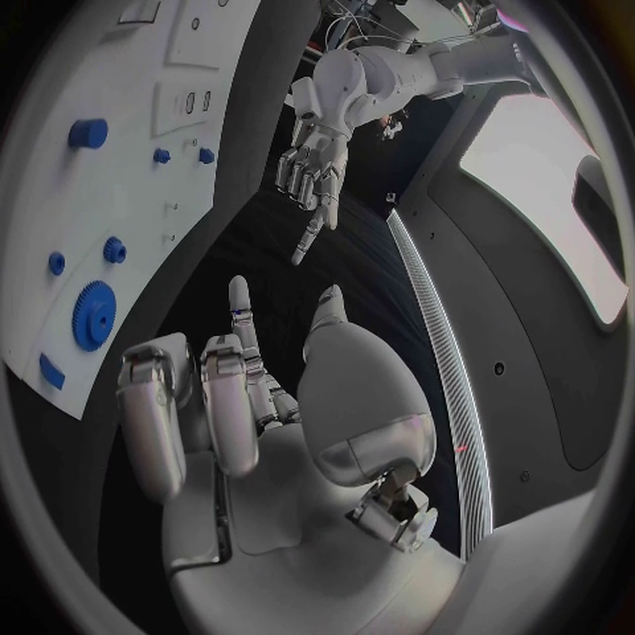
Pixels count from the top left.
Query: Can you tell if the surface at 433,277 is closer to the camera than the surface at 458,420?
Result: no
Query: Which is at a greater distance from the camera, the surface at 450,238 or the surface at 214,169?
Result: the surface at 450,238
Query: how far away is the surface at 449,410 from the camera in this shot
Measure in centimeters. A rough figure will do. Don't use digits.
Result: ninety-three centimetres
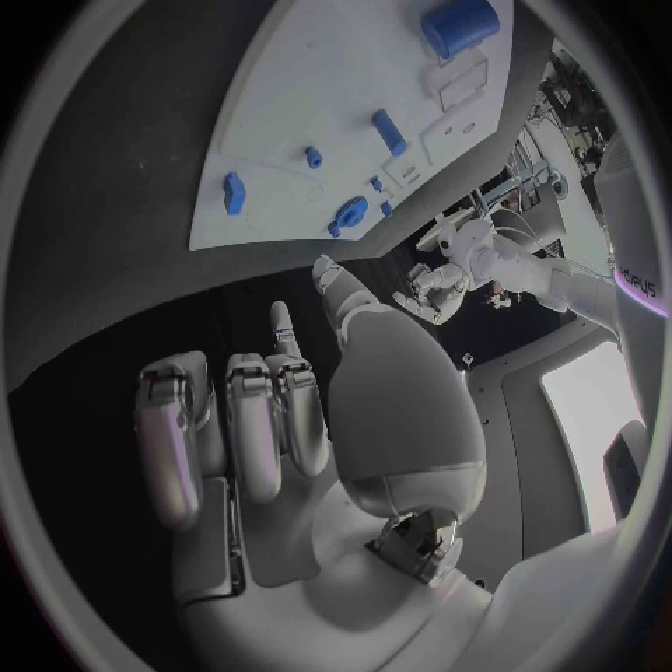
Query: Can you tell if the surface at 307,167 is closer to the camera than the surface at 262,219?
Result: yes
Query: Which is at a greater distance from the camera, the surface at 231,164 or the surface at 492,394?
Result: the surface at 492,394
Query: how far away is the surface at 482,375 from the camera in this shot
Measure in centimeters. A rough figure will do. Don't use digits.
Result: two hundred eighteen centimetres
